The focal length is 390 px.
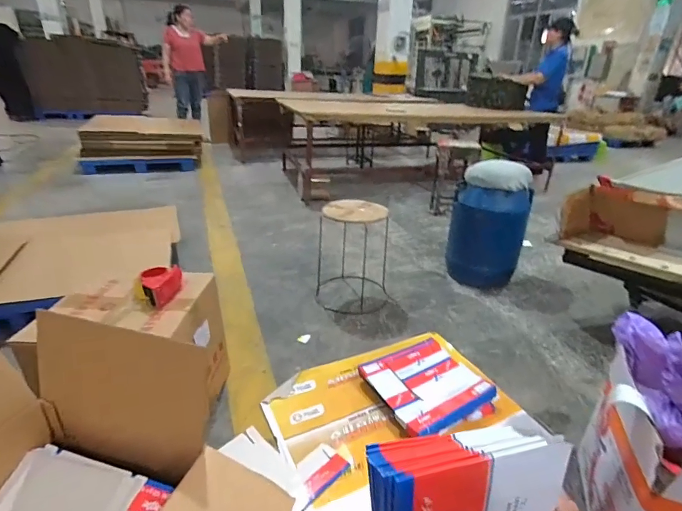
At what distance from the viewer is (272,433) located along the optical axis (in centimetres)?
116.1

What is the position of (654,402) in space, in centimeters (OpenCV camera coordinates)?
(69.5, 32.7, 84.8)

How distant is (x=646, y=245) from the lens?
1.458 meters

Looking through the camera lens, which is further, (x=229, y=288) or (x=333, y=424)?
(x=229, y=288)

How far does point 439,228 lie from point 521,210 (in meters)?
0.921

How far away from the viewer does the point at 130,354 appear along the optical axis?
0.759 metres

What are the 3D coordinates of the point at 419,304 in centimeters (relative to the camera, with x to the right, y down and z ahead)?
(37.4, 23.4, 185.6)

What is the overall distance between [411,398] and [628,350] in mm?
614

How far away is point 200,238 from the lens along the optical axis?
236.2 centimetres

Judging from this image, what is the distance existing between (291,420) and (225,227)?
5.746 ft

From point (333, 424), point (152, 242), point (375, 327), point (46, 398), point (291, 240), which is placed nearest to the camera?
point (46, 398)

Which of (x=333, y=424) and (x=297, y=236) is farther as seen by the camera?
(x=297, y=236)

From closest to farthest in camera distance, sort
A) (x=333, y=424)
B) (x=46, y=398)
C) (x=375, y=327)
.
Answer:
(x=46, y=398)
(x=333, y=424)
(x=375, y=327)

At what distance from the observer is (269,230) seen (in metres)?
2.571

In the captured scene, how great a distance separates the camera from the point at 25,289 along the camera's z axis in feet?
5.724

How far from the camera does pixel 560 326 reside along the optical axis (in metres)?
1.692

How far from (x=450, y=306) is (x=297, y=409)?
36.02 inches

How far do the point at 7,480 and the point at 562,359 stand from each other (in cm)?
165.3

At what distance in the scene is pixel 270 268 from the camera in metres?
2.022

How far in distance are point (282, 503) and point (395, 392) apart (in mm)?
682

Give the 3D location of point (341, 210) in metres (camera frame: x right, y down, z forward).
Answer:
(0.001, -0.193, 1.699)

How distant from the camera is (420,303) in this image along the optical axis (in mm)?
1869
